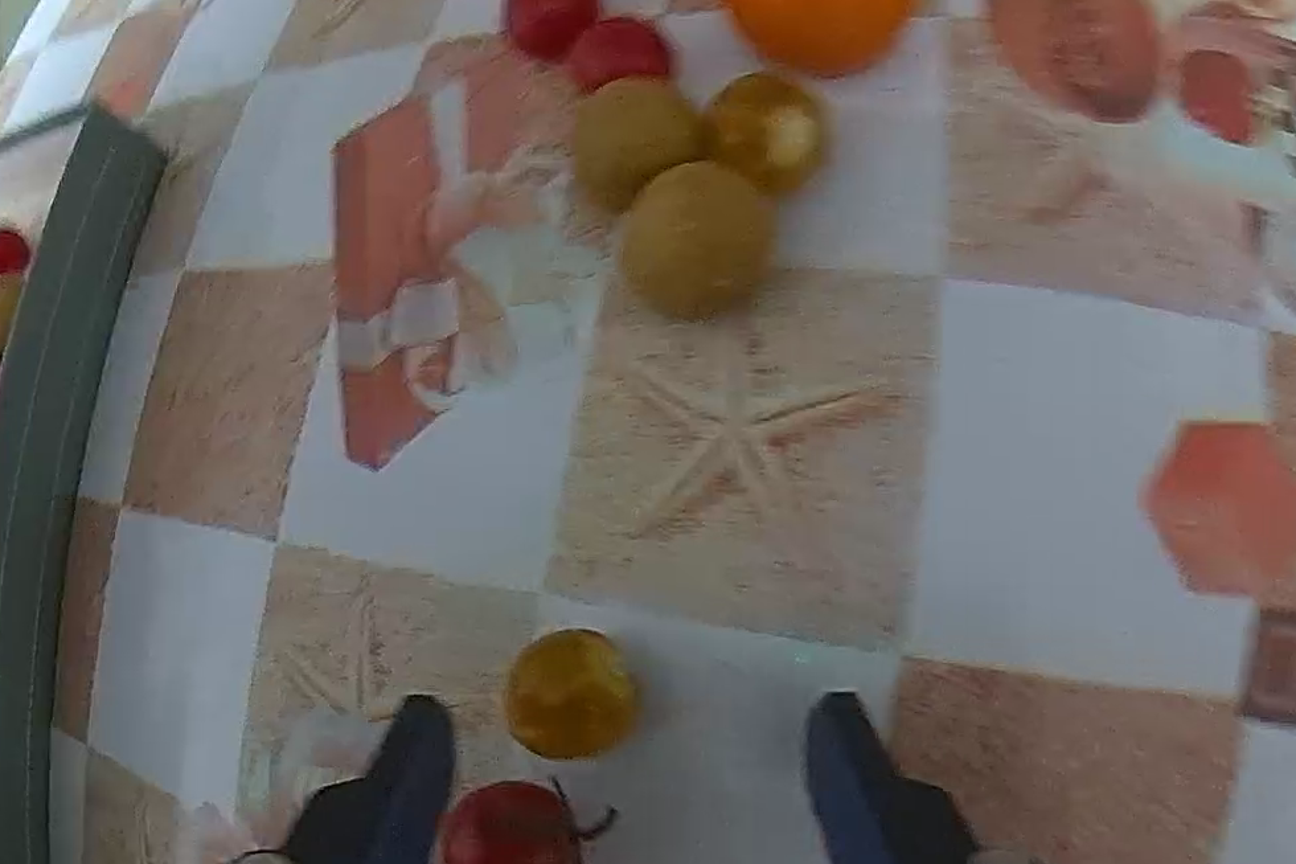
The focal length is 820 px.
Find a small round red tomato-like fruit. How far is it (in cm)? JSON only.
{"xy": [554, 3], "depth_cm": 15.2}
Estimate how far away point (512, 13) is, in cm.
15.7
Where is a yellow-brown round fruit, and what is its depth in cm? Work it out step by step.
Pixel: (694, 253)
Endpoints: (627, 223), (769, 258)
Size in pixels = √((769 − 627)² + (258 − 223)²) = 146 px
Real size ≈ 2.4 cm
Distance from the camera = focal length × real size ÷ size in pixels = 820 × 2.4 ÷ 146 = 13.5 cm
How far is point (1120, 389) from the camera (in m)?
0.119
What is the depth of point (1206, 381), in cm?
11.4
